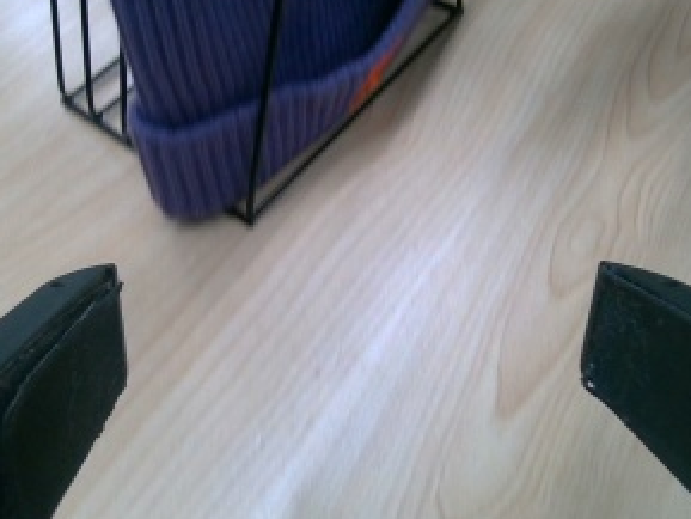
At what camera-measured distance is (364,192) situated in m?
0.251

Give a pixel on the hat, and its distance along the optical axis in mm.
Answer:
(204, 65), 193 mm

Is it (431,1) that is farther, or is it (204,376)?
(431,1)

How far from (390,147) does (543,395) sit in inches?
5.36

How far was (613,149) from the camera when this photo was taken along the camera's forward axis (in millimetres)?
256

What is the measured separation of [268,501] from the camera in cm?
18.2

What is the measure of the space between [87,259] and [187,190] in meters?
0.065

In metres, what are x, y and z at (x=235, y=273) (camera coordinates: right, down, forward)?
(-0.050, 0.006, 0.231)

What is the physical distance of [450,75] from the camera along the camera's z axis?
0.290m

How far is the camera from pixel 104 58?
1.051 feet

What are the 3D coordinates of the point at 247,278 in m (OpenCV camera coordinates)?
(-0.044, 0.009, 0.229)

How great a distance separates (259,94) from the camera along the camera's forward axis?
0.705ft

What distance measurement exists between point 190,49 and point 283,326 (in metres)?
0.114

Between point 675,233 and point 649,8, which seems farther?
point 649,8

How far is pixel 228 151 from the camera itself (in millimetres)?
222

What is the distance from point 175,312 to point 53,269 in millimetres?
70

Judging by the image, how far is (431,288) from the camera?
223mm

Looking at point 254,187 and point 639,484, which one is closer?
point 639,484
